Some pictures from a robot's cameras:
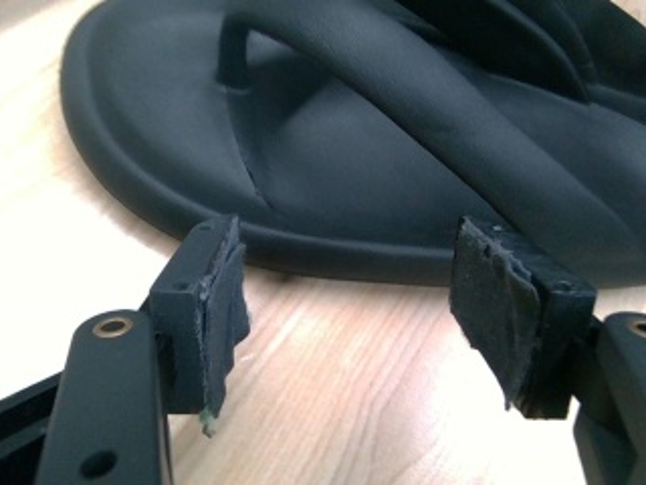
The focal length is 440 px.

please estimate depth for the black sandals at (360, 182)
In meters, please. approximately 0.162 m
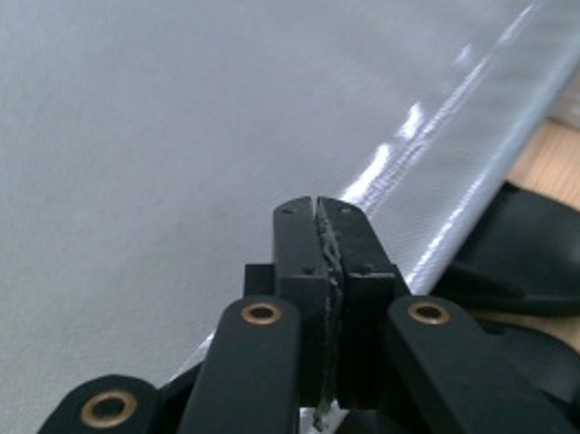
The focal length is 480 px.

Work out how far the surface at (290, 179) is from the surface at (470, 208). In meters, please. approximately 0.059 m
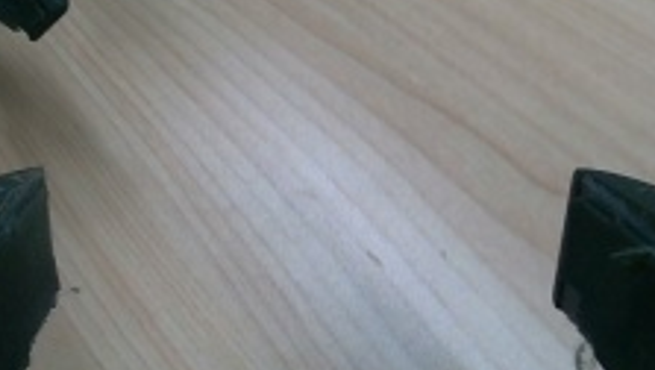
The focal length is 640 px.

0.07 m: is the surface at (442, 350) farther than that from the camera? yes
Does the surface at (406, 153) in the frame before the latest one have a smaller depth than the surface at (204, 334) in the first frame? no
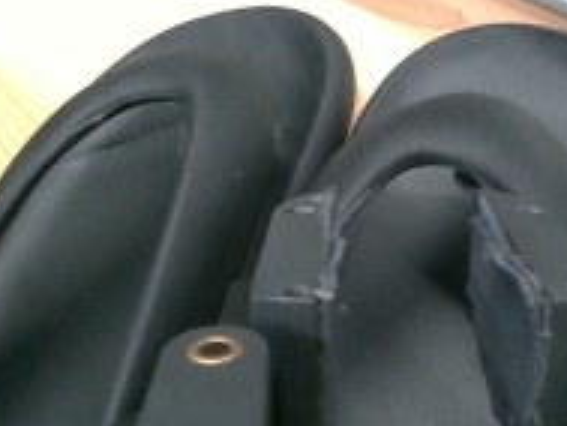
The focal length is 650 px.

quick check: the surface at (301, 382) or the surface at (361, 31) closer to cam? the surface at (301, 382)
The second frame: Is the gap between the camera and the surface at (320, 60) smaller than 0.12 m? no
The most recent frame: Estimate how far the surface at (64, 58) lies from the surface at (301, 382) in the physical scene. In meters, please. approximately 0.264 m
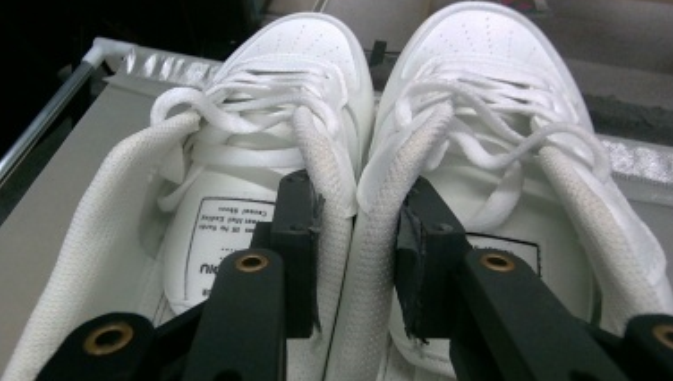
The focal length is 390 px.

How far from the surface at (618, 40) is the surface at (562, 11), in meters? approximately 0.228 m
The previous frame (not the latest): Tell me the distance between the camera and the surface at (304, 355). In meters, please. approximately 0.076 m
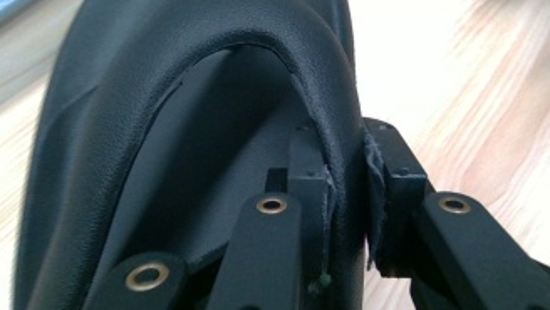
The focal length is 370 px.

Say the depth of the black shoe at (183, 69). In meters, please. approximately 0.090 m
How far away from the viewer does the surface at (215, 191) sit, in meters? approximately 0.130 m
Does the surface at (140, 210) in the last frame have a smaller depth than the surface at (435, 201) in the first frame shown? yes
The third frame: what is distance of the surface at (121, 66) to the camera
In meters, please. approximately 0.203 m
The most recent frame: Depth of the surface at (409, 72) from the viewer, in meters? approximately 0.198 m
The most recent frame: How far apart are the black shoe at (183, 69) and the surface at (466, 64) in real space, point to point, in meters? approximately 0.177 m
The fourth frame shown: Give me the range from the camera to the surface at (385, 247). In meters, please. approximately 0.171 m
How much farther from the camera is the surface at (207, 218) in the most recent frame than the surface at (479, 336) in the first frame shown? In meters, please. 0.032 m
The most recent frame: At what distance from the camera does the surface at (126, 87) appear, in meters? approximately 0.087 m
